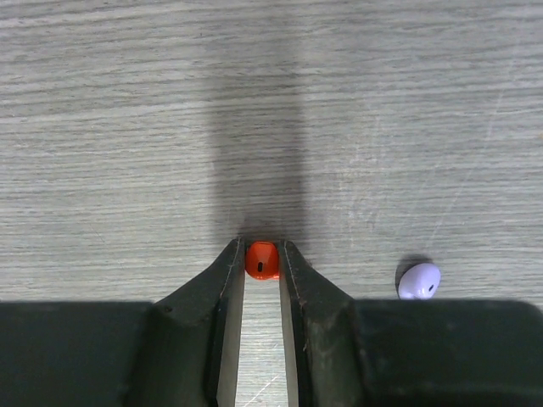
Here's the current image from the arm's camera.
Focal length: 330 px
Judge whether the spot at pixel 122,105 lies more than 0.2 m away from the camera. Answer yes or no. no
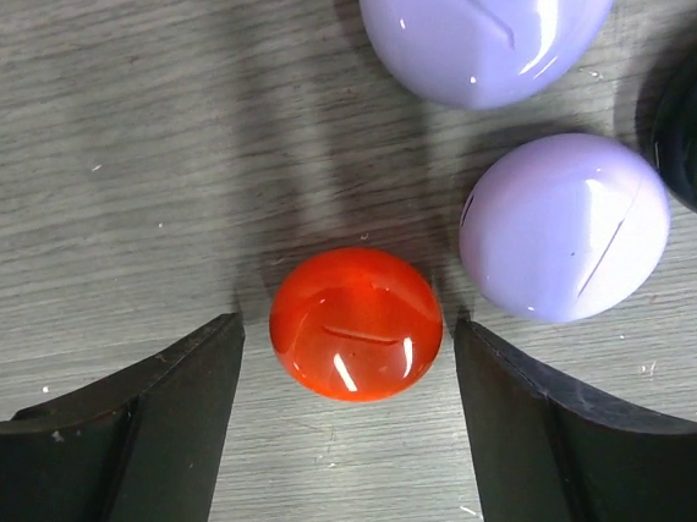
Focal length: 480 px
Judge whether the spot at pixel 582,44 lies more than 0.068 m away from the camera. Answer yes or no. yes
